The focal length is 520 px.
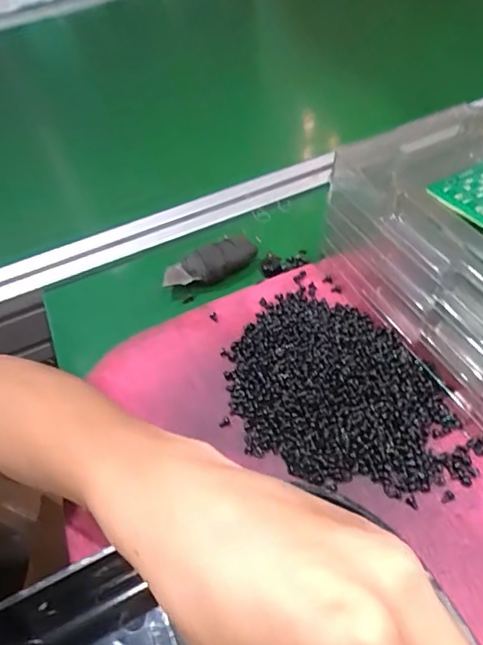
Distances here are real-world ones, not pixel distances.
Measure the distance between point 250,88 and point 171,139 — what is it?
217 mm

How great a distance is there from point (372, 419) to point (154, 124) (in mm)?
960

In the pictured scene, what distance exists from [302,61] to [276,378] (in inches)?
42.32

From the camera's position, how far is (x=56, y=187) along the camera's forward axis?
1291mm

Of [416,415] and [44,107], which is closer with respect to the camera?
[416,415]

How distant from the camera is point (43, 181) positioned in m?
1.223

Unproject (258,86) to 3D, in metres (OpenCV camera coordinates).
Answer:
(0.038, -0.535, 1.170)

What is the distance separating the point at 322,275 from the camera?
371 millimetres

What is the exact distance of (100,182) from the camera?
1.321 meters

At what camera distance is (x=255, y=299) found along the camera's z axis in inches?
14.20

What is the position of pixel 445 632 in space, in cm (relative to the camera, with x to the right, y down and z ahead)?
(5.5, 8.3, 14.0)

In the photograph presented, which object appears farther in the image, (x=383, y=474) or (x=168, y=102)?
(x=168, y=102)

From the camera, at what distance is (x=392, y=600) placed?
5.59 inches

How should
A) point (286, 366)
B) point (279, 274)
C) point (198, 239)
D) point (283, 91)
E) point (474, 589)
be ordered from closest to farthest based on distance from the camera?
point (474, 589), point (286, 366), point (279, 274), point (198, 239), point (283, 91)

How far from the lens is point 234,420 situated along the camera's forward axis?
303mm

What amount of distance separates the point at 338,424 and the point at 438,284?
3.61 inches

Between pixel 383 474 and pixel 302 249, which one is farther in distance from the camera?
pixel 302 249

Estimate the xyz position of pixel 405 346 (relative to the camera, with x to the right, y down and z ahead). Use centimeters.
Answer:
(9.8, 1.4, 31.0)

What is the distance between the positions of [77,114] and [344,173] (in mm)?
823

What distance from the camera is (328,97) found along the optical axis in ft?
4.265

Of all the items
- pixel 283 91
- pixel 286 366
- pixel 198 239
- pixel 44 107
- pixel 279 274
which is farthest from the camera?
pixel 283 91

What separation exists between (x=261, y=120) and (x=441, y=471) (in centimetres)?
118.1

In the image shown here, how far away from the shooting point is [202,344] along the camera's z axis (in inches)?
13.45
